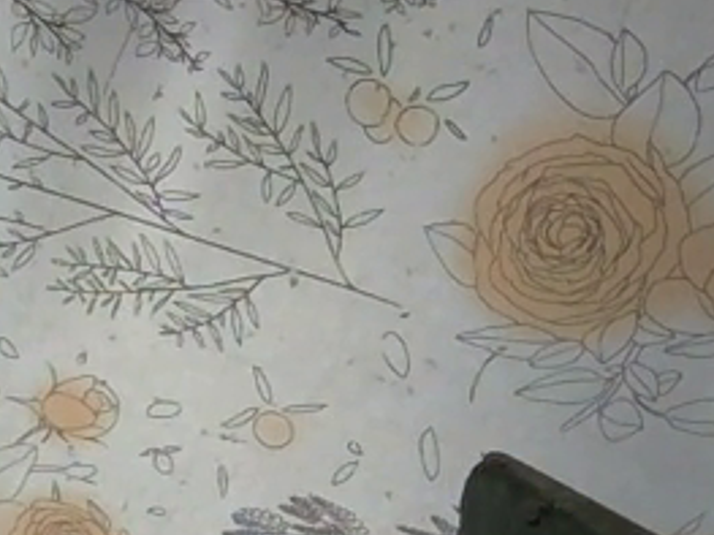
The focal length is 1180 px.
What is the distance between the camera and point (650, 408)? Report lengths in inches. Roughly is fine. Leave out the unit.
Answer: 10
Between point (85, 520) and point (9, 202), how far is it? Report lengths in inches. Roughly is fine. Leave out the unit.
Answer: 3
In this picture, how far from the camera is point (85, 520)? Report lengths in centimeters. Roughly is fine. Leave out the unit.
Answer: 28
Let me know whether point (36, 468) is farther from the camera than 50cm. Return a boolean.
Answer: False
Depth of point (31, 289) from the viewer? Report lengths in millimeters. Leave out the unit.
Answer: 262
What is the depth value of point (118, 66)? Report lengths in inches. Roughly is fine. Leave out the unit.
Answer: 10
